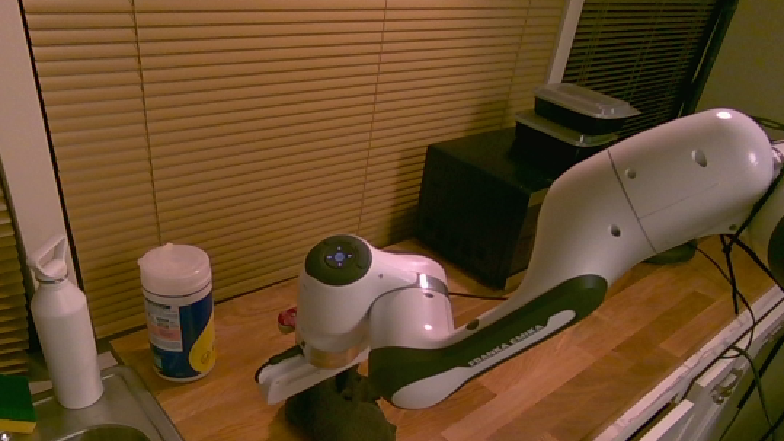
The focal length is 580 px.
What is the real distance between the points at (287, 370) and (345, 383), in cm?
17.2
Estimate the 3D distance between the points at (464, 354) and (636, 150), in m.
0.240
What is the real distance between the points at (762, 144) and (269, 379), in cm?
55.4
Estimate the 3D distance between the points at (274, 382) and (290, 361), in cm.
3.3
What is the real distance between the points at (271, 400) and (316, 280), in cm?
22.9
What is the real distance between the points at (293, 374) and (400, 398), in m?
0.178
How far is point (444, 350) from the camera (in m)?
0.586
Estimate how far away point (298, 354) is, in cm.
73.6
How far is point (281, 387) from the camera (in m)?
0.756
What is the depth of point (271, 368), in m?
0.731
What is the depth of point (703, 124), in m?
0.486
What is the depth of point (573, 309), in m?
0.543
